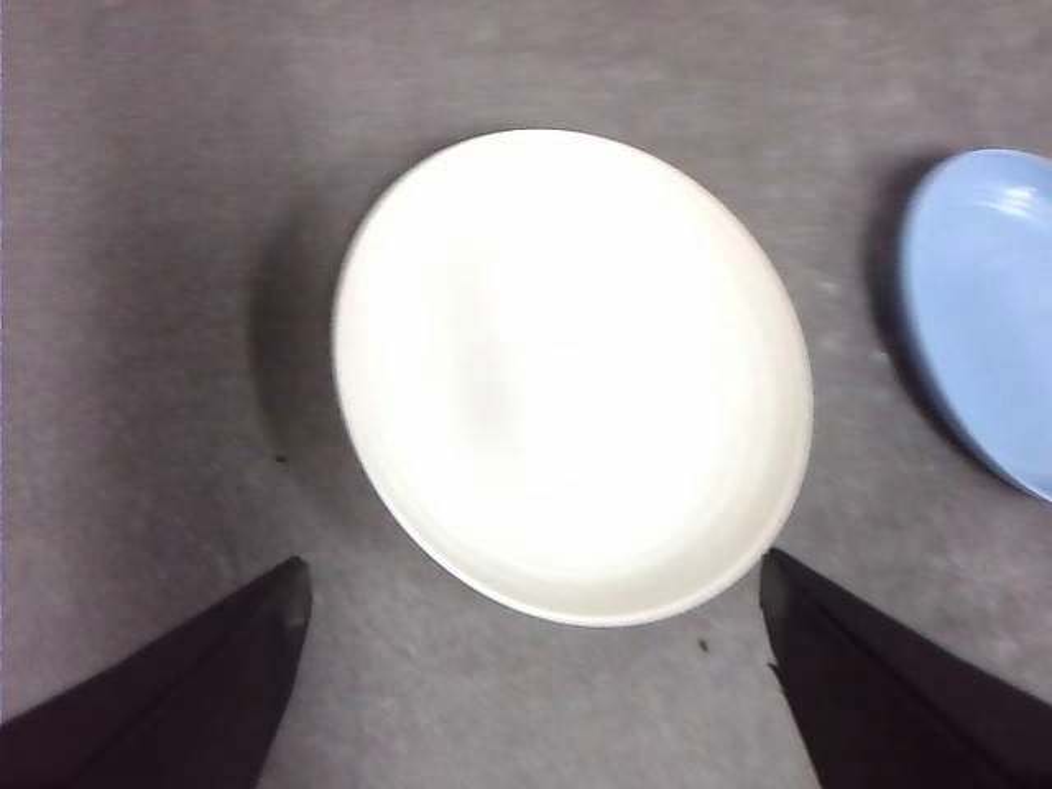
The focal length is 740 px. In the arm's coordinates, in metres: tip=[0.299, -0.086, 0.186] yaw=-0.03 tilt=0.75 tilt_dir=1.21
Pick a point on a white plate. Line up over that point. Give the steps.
White plate: at (576, 378)
Spot straight below the gripper: (410, 623)
Gap right in the picture ≈ 0.065 m
Gap up in the picture ≈ 0.101 m
Picture right, in the arm's axes = (cos(yaw), sin(yaw)) = (cos(-0.03), sin(-0.03)) = (1.000, -0.030)
Picture up, in the arm's axes = (-sin(yaw), cos(yaw)) = (0.030, 1.000)
Move = gap right · picture right + gap up · picture up = 0.065 · (1.000, -0.030) + 0.101 · (0.030, 1.000) = (0.068, 0.099) m
Goal = tip + move = (0.299, -0.086) + (0.068, 0.099) = (0.367, 0.013) m
Distance to move = √(0.068² + 0.099²) = 0.120 m
Lined up before the move (within 0.02 m)? 0.120 ≥ 0.02, so no
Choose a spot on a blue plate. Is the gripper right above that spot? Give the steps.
Blue plate: at (977, 234)
Spot straight below the gripper: (410, 623)
Gap right in the picture ≈ 0.303 m
Gap up in the picture ≈ 0.211 m
Picture right, in the arm's axes = (cos(yaw), sin(yaw)) = (cos(-0.03), sin(-0.03)) = (1.000, -0.030)
Picture up, in the arm's axes = (-sin(yaw), cos(yaw)) = (0.030, 1.000)
Move = gap right · picture right + gap up · picture up = 0.303 · (1.000, -0.030) + 0.211 · (0.030, 1.000) = (0.309, 0.202) m
Goal = tip + move = (0.299, -0.086) + (0.309, 0.202) = (0.608, 0.116) m
Distance to move = √(0.309² + 0.202²) = 0.369 m
Lined up (within 0.02 m)? 0.369 ≥ 0.02, so no
